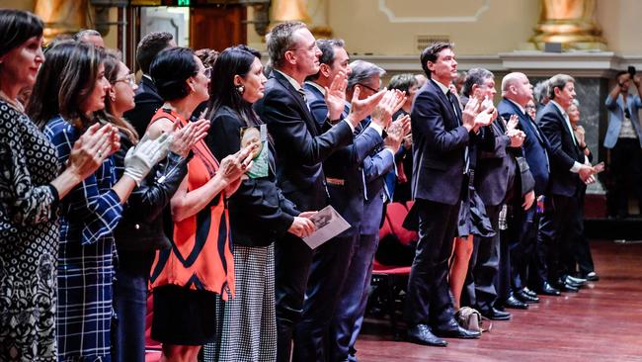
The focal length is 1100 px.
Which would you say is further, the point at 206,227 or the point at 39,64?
the point at 206,227

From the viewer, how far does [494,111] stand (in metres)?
6.62

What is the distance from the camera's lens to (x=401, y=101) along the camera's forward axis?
5152 millimetres

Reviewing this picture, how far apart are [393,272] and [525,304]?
60.6 inches

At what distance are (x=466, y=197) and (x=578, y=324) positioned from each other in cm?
130

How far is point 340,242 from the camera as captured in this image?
196 inches

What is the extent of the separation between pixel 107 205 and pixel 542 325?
4.48m

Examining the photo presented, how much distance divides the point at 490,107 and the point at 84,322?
377 centimetres

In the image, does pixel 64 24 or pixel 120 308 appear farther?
pixel 64 24

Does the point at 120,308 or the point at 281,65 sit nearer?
the point at 120,308

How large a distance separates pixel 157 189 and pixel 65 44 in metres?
0.54

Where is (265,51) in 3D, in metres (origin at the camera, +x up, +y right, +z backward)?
(1.49, -0.64, -12.75)

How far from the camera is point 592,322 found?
23.7ft

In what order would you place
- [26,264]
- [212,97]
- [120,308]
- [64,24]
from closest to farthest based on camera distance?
[26,264], [120,308], [212,97], [64,24]

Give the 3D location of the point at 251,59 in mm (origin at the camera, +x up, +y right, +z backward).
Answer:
(474, -273, -4320)

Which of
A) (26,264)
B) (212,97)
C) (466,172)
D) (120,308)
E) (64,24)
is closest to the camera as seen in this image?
(26,264)

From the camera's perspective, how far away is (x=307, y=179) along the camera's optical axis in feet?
15.4

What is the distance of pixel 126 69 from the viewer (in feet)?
12.3

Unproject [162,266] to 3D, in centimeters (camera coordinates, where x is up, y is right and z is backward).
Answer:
(-30, -55, -385)

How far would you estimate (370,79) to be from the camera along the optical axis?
6027 millimetres

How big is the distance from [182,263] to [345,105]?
1720 millimetres

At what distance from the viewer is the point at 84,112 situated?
3.30 m

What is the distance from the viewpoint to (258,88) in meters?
4.32
